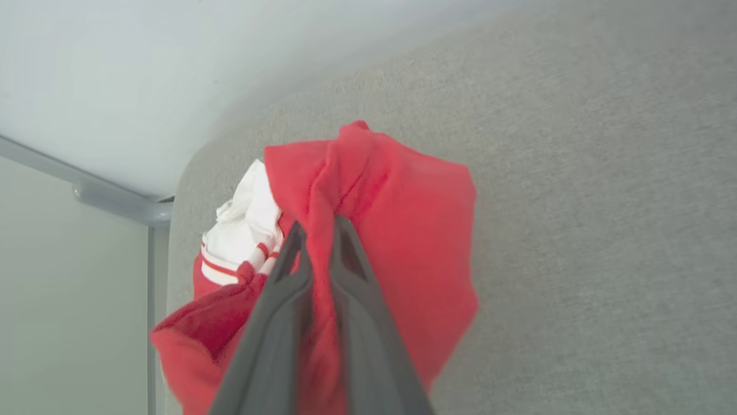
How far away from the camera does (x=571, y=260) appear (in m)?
0.22

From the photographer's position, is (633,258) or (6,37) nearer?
(633,258)

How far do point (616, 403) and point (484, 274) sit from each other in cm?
9.0

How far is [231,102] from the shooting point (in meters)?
0.51

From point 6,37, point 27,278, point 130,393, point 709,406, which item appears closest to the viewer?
point 709,406

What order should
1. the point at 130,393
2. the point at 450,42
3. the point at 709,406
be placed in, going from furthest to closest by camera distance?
the point at 130,393
the point at 450,42
the point at 709,406

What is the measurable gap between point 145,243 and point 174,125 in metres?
0.30

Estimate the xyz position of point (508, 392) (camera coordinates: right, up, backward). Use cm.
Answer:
(7.8, -10.4, -20.5)

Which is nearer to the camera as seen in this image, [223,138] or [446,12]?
[223,138]

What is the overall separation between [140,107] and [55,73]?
10.7 centimetres

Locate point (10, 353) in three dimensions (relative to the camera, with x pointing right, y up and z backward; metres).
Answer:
(-0.478, -0.197, -0.414)

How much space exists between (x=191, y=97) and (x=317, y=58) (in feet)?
0.63

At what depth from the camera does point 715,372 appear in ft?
0.60

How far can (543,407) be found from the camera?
19.8 cm

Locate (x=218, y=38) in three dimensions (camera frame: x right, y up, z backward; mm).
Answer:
(-182, 205, -408)

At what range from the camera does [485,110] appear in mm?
269

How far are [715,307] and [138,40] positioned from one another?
0.55 metres

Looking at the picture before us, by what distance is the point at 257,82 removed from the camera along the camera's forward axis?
48.4 cm

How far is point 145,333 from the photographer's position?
25.37 inches

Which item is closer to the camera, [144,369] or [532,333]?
[532,333]

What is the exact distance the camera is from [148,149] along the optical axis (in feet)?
1.90

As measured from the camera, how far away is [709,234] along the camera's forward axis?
0.20 meters

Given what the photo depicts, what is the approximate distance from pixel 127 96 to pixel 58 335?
37.6cm
